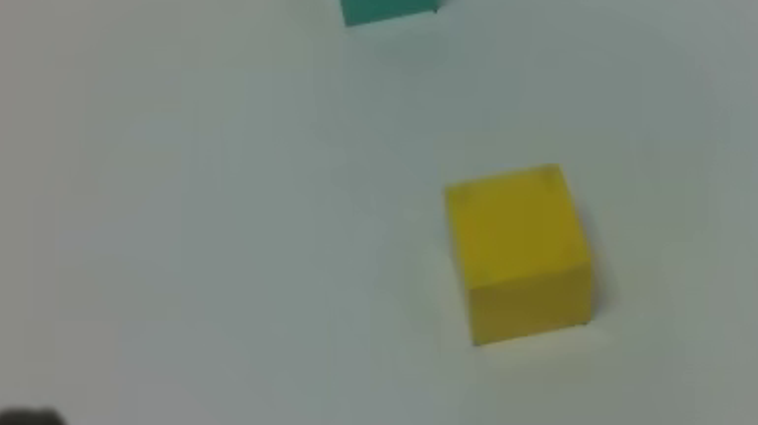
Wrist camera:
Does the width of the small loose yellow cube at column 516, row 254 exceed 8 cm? no
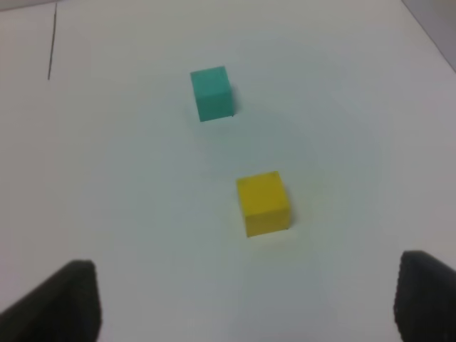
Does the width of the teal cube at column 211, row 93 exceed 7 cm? no
